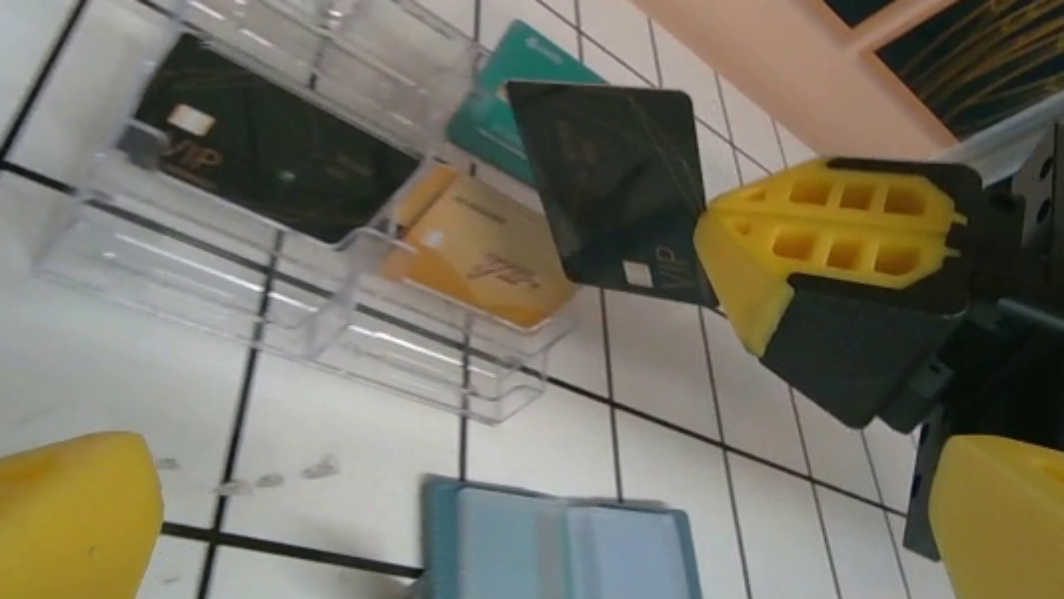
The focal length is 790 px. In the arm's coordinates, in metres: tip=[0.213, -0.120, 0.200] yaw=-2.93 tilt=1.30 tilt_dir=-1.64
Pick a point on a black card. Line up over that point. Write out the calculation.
Black card: pixel (609, 180)
Going straight down, the gripper lands: below the image
Gap right in the image ≈ 0.065 m
Gap up in the image ≈ 0.113 m
Image right, in the arm's axes = (cos(yaw), sin(yaw)) = (cos(-2.93), sin(-2.93)) = (-0.978, -0.210)
Image up, in the arm's axes = (-sin(yaw), cos(yaw)) = (0.210, -0.978)
Move = gap right · image right + gap up · image up = 0.065 · (-0.978, -0.210) + 0.113 · (0.210, -0.978) = (-0.040, -0.124) m
Goal = tip + move = (0.213, -0.120) + (-0.040, -0.124) = (0.173, -0.244) m
Distance to move = √((-0.040)² + (-0.124)²) = 0.130 m
Already lined up (within 0.02 m)? 0.130 ≥ 0.02, so no
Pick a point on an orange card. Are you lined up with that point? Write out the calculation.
Orange card: pixel (480, 264)
Going straight down, the gripper lands: below the image
Gap right in the image ≈ 0.103 m
Gap up in the image ≈ 0.155 m
Image right, in the arm's axes = (cos(yaw), sin(yaw)) = (cos(-2.93), sin(-2.93)) = (-0.978, -0.210)
Image up, in the arm's axes = (-sin(yaw), cos(yaw)) = (0.210, -0.978)
Move = gap right · image right + gap up · image up = 0.103 · (-0.978, -0.210) + 0.155 · (0.210, -0.978) = (-0.068, -0.173) m
Goal = tip + move = (0.213, -0.120) + (-0.068, -0.173) = (0.145, -0.293) m
Distance to move = √((-0.068)² + (-0.173)²) = 0.186 m
Lined up (within 0.02 m)? 0.186 ≥ 0.02, so no
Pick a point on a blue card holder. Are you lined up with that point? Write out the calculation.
Blue card holder: pixel (559, 580)
Going straight down, the gripper lands: below the image
Gap right in the image ≈ 0.187 m
Gap up in the image ≈ 0.057 m
Image right, in the arm's axes = (cos(yaw), sin(yaw)) = (cos(-2.93), sin(-2.93)) = (-0.978, -0.210)
Image up, in the arm's axes = (-sin(yaw), cos(yaw)) = (0.210, -0.978)
Move = gap right · image right + gap up · image up = 0.187 · (-0.978, -0.210) + 0.057 · (0.210, -0.978) = (-0.171, -0.095) m
Goal = tip + move = (0.213, -0.120) + (-0.171, -0.095) = (0.042, -0.215) m
Distance to move = √((-0.171)² + (-0.095)²) = 0.196 m
Lined up (within 0.02 m)? 0.196 ≥ 0.02, so no
